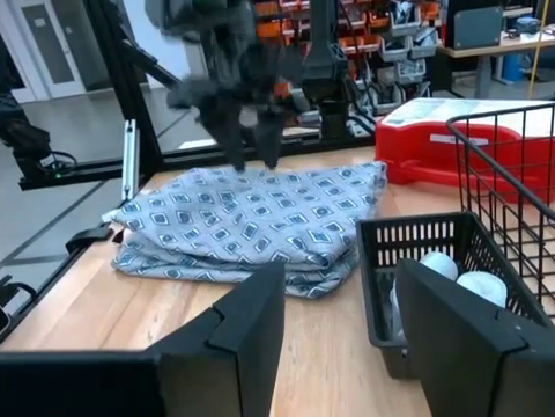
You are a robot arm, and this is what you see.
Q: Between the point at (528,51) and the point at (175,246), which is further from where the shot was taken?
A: The point at (528,51)
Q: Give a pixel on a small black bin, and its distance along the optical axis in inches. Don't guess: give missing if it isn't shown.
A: (384,276), 14 inches
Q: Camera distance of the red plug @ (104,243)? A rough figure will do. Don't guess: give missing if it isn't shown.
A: missing
